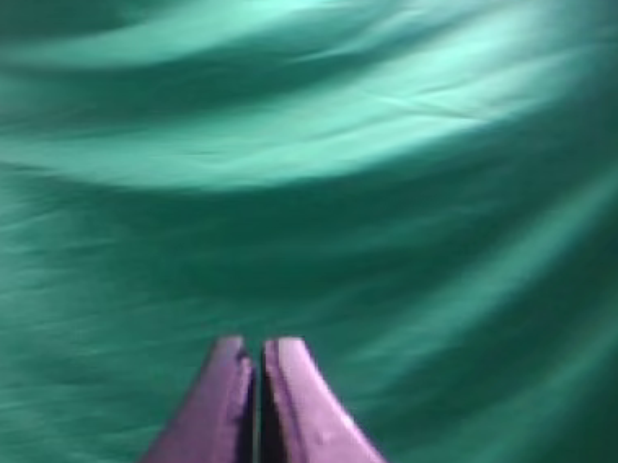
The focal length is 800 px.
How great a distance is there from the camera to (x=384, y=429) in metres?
0.733

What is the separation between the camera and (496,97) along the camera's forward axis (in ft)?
2.223

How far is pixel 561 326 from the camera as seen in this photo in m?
0.691

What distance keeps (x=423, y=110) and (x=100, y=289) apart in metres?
0.338

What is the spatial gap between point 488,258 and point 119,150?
34.2 cm

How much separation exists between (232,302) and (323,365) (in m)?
0.098

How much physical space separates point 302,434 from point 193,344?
66.8 cm

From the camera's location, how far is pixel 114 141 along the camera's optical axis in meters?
0.727

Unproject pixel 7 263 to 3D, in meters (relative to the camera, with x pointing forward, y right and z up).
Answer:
(0.754, -0.287, -0.031)

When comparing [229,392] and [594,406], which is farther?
[594,406]

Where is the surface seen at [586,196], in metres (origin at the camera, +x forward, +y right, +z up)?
(0.694, 0.233, 0.031)

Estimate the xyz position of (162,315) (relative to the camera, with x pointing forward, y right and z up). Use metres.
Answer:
(0.743, -0.136, -0.077)

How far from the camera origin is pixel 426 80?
0.681 metres

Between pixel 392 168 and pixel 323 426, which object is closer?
pixel 323 426

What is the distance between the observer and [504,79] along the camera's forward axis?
67.5 cm

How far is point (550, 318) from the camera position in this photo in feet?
2.266

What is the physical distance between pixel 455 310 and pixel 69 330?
35.8 centimetres

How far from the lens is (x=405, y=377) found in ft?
2.358

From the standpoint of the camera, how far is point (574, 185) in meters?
0.696

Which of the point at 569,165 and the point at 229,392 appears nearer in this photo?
the point at 229,392

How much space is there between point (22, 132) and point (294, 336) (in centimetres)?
31.4
